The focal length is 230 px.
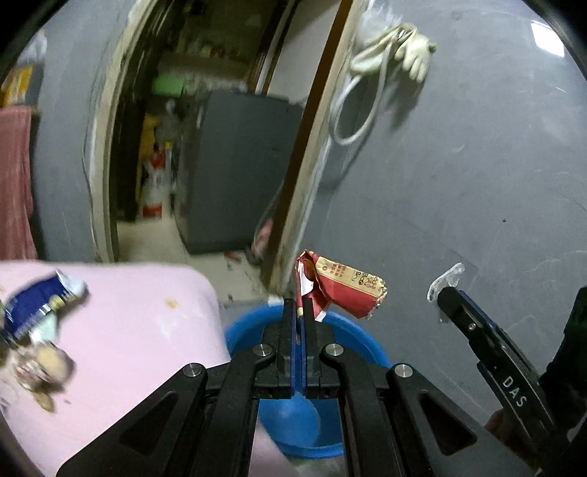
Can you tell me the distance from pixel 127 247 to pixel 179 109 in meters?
0.94

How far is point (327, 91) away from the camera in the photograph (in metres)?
0.67

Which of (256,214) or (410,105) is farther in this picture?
(256,214)

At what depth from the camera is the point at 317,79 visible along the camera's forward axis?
2.269ft

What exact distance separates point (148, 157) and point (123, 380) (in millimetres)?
1507

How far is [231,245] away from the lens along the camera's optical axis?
4.003 feet

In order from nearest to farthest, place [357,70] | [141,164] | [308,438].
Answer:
[308,438]
[357,70]
[141,164]

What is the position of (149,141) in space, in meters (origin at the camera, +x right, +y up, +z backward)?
(-0.950, 0.692, -1.126)

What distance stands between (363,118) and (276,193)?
2.071 ft

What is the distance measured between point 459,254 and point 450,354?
0.28 m

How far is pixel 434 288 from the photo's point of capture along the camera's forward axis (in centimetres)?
15.1

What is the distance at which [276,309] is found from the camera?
1.239 ft

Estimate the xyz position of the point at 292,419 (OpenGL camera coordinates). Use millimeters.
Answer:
(-6, -392, -404)

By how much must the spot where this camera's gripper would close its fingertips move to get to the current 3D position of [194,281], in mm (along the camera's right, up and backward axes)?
(-126, -7, -131)

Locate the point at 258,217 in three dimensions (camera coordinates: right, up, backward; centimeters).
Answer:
(-20.0, 16.4, -121.4)

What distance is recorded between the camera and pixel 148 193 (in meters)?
1.25

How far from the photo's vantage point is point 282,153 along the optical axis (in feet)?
3.59

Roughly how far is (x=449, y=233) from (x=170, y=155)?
1.57m

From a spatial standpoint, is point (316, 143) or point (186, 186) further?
point (186, 186)

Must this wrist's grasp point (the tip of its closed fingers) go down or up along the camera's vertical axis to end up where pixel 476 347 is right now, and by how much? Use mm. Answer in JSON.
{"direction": "down", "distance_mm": 29}

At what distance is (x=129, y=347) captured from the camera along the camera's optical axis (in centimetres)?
14.4

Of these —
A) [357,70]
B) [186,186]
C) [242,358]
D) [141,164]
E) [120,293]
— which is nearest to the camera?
[242,358]

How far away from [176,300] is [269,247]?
820 mm

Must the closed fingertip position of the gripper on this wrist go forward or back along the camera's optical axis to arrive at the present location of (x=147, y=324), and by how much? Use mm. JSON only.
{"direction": "forward", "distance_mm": 43}

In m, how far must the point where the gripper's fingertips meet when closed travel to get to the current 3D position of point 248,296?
0.91

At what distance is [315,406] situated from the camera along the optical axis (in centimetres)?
44.0

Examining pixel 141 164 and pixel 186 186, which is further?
pixel 141 164
